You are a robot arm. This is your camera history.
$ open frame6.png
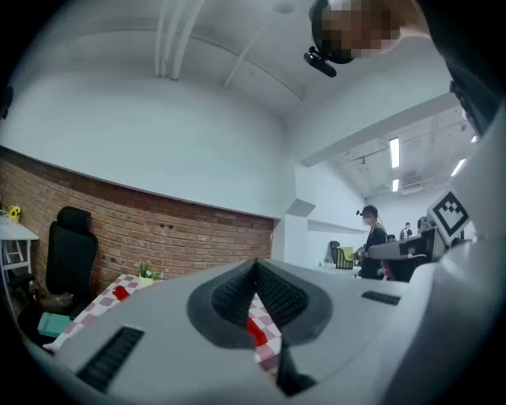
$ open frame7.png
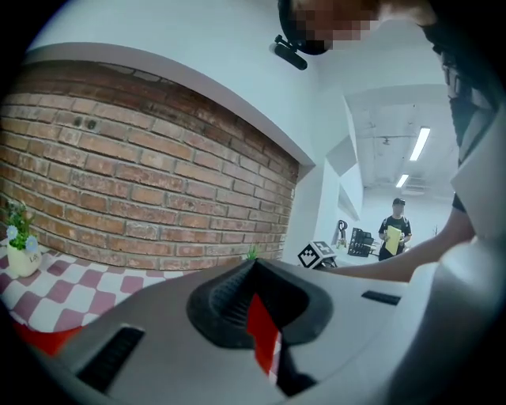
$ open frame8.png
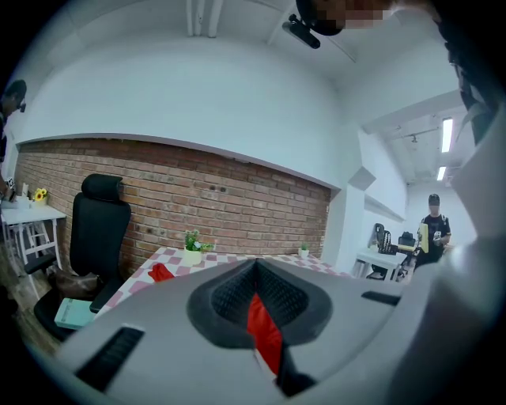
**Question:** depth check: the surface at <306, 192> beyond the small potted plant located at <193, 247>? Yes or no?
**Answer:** yes

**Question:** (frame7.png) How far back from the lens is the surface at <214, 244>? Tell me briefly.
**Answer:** Close to 0.48 m.

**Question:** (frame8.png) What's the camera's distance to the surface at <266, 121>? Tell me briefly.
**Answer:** Roughly 0.75 m.

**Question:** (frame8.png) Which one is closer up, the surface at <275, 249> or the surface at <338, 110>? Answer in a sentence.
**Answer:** Pretty sure it's the surface at <275, 249>.

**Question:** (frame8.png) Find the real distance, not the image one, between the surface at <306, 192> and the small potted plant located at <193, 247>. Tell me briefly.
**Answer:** Straight line: 0.98 m.

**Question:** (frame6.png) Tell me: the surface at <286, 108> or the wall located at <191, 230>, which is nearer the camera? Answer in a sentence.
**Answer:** I'd say the wall located at <191, 230>.

